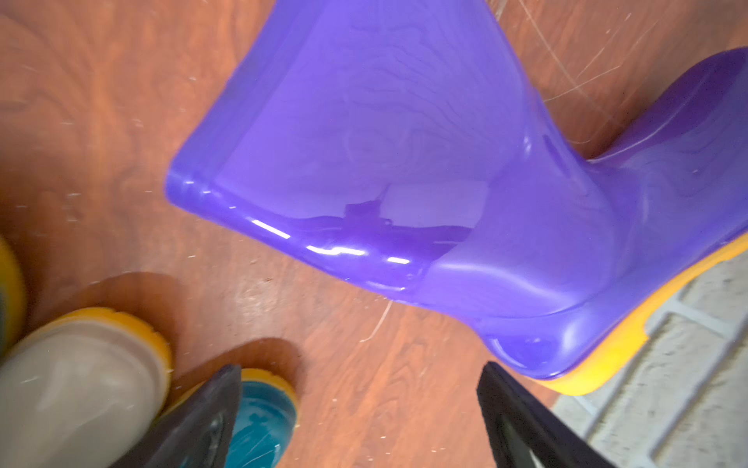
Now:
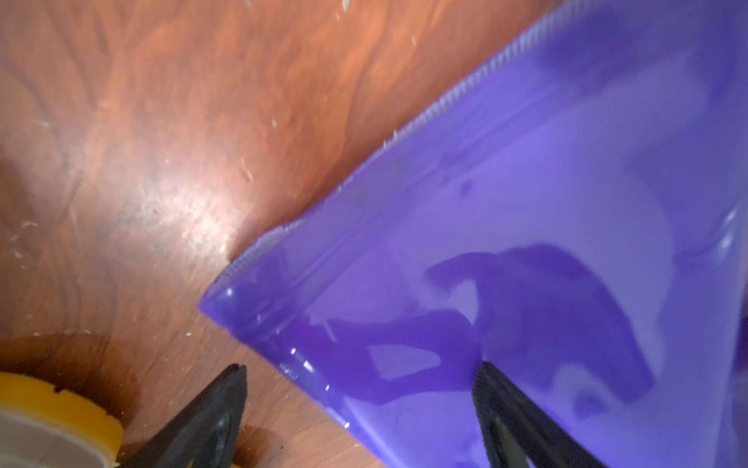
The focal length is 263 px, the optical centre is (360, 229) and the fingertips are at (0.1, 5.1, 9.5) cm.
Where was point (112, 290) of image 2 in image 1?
[133, 232]
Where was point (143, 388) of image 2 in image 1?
[176, 315]
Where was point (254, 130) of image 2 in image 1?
[183, 87]
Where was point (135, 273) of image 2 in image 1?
[143, 215]
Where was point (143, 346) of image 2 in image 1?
[164, 275]
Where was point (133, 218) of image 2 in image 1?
[132, 173]
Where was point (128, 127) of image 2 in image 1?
[112, 110]
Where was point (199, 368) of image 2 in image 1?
[209, 287]
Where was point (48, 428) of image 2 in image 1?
[113, 332]
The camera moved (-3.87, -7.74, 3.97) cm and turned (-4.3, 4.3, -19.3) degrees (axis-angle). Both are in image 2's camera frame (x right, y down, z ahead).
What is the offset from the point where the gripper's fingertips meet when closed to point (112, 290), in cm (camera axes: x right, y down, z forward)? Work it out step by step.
Match in image 1: (133, 232)
Lens distortion: small
With the camera's turn undone = (133, 232) rotated by (4.3, -4.3, 19.3) degrees = (110, 127)
Shift in y = 127 − 290 = -163 px
Pixels from centre = 127 − 229 = -102 px
Depth = (focal length × move down − pixels from centre × move ahead) / shift = (263 × (-7.74) − (-102) × 3.97) / (-163) = (-2035.62 − (-404.94)) / (-163) = -1630.68 / (-163) = 10.0 cm
Right of the camera ≈ -9.5 cm
Down from the camera ≈ 2.2 cm
Offset = (right, down, depth) − fingertips = (-9.5, 2.2, 10.0) − (0.1, 5.1, 9.5) = (-9.6, -2.9, 0.5) cm
Between the fingers? no
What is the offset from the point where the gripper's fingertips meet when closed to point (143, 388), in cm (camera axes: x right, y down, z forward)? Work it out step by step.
Match in image 1: (176, 315)
Lens distortion: small
With the camera's turn undone = (176, 315) rotated by (4.3, -4.3, 19.3) degrees = (132, 227)
Shift in y = 227 − 388 = -161 px
Pixels from centre = 227 − 229 = -2 px
Depth = (focal length × move down − pixels from centre × move ahead) / shift = (263 × (-7.74) − (-2) × 3.97) / (-161) = (-2035.62 − (-7.94)) / (-161) = -2027.68 / (-161) = 12.6 cm
Right of the camera ≈ -10.4 cm
Down from the camera ≈ 7.1 cm
Offset = (right, down, depth) − fingertips = (-10.4, 7.1, 12.6) − (0.1, 5.1, 9.5) = (-10.5, 2.0, 3.1) cm
Between the fingers? no
